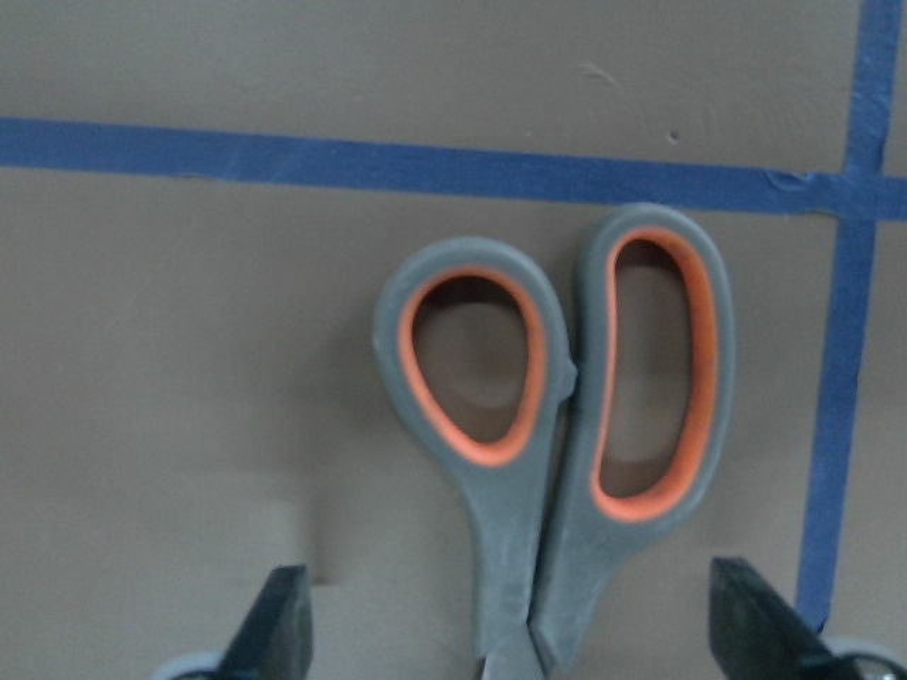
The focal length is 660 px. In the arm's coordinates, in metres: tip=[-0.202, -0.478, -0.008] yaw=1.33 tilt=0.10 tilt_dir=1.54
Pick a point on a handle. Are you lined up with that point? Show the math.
Handle: pixel (610, 527)
Going straight down, the gripper lands at: (505, 578)
Error right in the picture ≈ 0.020 m
Error up in the picture ≈ 0.018 m
Picture right, in the arm's axes = (cos(yaw), sin(yaw)) = (cos(1.33), sin(1.33)) = (0.238, 0.971)
Picture up, in the arm's axes = (-sin(yaw), cos(yaw)) = (-0.971, 0.238)
Move = error right * picture right + error up * picture up = 0.020 * (0.238, 0.971) + 0.018 * (-0.971, 0.238) = (-0.013, 0.024) m
Goal = tip + move = (-0.202, -0.478) + (-0.013, 0.024) = (-0.215, -0.454) m
Distance to move = sqrt((-0.013)^2 + 0.024^2) = 0.027 m
Lined up (within 0.02 m)? 0.027 >= 0.02, so no
